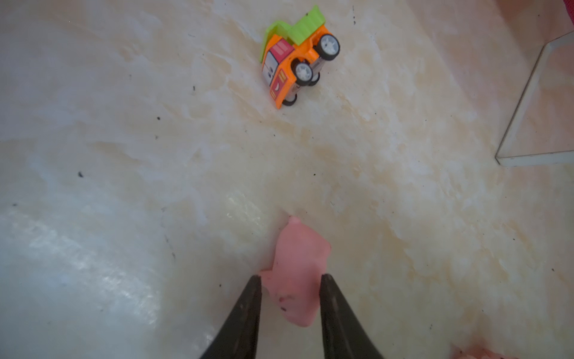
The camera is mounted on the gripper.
Can you tell me the distance from the gripper's fingers to the pink pig located at <291, 282>? Tell me briefly.
From the fingertips, the distance to the pink pig located at <291, 282> comes to 1.0 cm.
